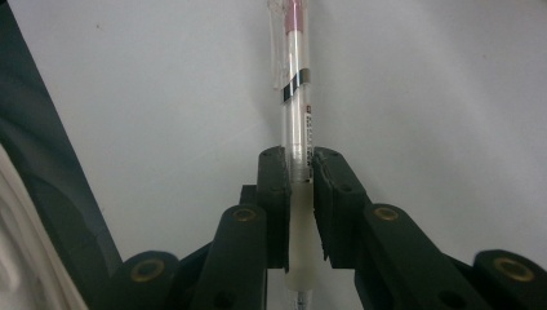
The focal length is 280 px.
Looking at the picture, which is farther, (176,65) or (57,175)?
(57,175)

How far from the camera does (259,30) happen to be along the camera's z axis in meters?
0.13

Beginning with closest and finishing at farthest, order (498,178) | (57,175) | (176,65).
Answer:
(498,178)
(176,65)
(57,175)

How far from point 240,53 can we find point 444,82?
0.09 meters

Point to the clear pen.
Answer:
(296, 96)

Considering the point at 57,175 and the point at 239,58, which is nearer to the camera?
the point at 239,58

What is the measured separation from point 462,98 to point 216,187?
116mm

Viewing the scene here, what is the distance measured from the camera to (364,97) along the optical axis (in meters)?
0.13

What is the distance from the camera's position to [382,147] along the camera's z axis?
12.3 cm

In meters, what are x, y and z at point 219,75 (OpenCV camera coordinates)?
(-0.025, -0.038, 0.134)

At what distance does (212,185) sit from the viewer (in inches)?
5.07

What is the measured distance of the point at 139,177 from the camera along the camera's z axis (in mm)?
133

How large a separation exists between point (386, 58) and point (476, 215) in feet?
0.25

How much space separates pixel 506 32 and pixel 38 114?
24.7 centimetres

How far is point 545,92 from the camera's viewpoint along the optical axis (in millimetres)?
119

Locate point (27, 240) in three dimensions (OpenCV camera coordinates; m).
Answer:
(-0.127, 0.045, 0.144)

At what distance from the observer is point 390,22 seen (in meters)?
0.13

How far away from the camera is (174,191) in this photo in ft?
0.43
